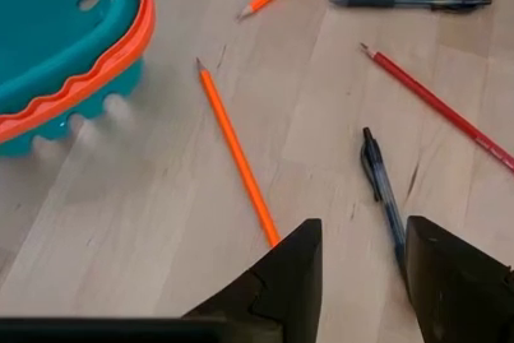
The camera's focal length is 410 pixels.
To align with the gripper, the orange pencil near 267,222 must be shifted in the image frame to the right.
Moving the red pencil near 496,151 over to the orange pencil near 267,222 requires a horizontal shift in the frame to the left.
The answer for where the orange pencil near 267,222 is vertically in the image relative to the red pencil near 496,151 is down.
